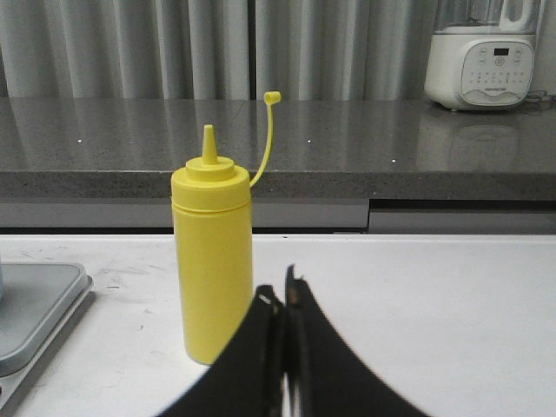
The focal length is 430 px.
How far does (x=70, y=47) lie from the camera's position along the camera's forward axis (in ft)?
3.680

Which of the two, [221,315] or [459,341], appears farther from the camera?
[459,341]

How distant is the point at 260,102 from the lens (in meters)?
1.115

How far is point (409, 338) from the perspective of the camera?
1.315ft

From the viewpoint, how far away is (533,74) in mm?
1042

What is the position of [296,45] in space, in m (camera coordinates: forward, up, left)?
(1.131, 0.402, -0.056)

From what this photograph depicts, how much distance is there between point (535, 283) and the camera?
1.597 feet

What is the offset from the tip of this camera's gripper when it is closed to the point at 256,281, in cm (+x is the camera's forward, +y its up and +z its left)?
(37.8, -6.4, 2.5)

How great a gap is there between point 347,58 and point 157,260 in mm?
815

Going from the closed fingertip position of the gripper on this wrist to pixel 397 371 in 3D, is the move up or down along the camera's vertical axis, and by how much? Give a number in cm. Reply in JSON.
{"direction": "down", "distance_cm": 11.3}

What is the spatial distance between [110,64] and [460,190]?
988 millimetres

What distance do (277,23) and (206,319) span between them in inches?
37.22

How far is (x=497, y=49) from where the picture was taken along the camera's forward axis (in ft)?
2.845

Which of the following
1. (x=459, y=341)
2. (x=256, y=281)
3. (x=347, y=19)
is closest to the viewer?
(x=459, y=341)

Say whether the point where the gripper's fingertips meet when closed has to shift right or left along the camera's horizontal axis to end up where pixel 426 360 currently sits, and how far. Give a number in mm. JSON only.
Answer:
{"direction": "right", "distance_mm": 128}

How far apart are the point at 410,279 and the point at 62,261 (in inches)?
16.69

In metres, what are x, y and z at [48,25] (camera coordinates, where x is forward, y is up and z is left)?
(1.148, 0.460, 0.605)

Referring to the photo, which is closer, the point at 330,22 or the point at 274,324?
the point at 274,324

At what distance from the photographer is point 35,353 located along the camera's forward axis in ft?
1.160

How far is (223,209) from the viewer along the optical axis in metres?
0.318

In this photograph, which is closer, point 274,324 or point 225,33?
point 274,324

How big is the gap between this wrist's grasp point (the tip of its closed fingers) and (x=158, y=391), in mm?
275

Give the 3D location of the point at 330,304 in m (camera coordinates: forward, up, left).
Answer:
(0.452, -0.112, -0.058)

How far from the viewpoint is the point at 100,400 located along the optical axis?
335 millimetres

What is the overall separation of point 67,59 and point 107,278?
877mm

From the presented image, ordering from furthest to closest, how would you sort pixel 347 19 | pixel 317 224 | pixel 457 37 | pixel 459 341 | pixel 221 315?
1. pixel 347 19
2. pixel 457 37
3. pixel 317 224
4. pixel 459 341
5. pixel 221 315

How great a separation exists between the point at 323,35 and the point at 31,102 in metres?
0.772
